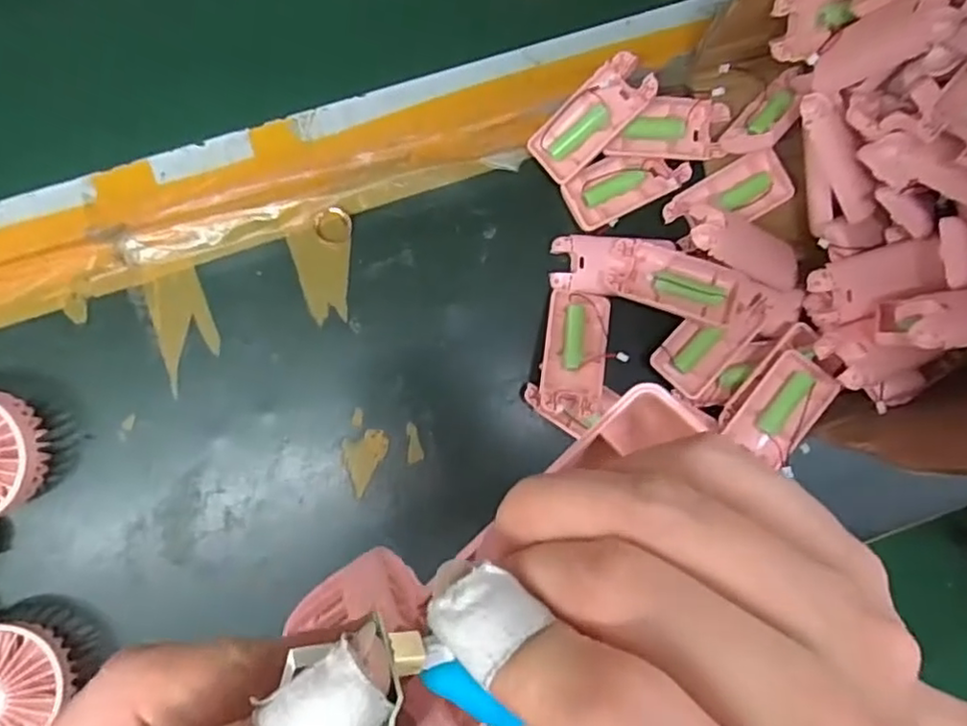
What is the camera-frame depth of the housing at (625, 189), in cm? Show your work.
Edges: (577, 224), (688, 162)
Actual size across the view ≈ 9.7 cm
Apparent size = √((688 - 577)² + (224 - 162)²) = 127 px
Focal length ≈ 660 px
Depth = focal length × actual size / apparent size = 660 × 9.7 / 127 = 50.4 cm
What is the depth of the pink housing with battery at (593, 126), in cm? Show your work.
Edges: (652, 73), (549, 176)
Actual size across the view ≈ 10.6 cm
Apparent size = √((652 - 549)² + (176 - 73)²) = 146 px
Depth = focal length × actual size / apparent size = 660 × 10.6 / 146 = 47.9 cm
